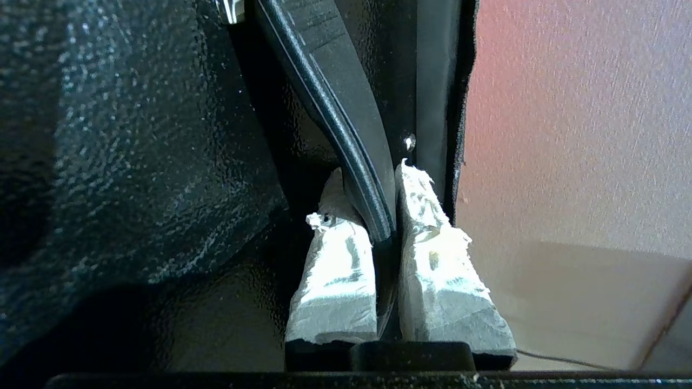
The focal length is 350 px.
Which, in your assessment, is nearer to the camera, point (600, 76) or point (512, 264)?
point (600, 76)

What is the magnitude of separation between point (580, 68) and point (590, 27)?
0.031m

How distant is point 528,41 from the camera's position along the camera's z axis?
0.290 meters

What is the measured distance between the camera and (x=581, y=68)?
278 millimetres

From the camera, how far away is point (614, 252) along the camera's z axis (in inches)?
13.64

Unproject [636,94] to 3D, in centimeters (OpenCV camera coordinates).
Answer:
(22.0, -7.8, 26.5)

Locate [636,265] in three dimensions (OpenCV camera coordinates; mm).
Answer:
(284, 68, 342)

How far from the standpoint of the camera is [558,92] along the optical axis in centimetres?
29.8

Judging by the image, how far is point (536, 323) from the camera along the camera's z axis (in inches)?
18.23

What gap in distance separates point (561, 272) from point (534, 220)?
7.3 centimetres

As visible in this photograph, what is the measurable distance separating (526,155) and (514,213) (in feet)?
0.250

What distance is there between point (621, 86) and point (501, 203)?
16.4 centimetres

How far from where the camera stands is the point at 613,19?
0.249 m

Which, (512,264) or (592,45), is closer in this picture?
(592,45)

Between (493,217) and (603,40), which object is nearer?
(603,40)

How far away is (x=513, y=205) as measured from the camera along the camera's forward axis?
1.275ft

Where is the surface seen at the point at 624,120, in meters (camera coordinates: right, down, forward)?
(0.222, -0.061, 0.279)

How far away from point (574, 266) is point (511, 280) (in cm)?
8.4

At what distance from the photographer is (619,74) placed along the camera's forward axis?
26.5 centimetres

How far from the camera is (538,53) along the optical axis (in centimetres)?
29.0

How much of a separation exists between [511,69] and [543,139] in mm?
73
